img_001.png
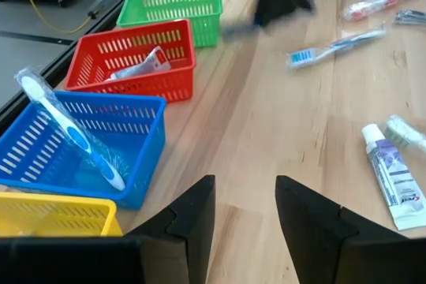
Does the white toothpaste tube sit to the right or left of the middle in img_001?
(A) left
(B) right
(B) right
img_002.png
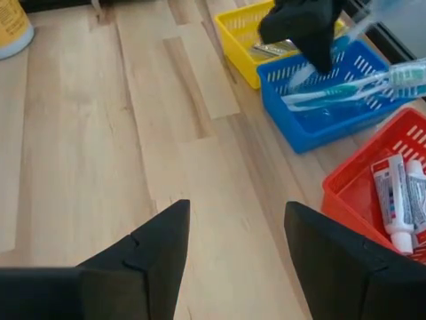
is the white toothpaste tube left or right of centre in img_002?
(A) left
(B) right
(B) right
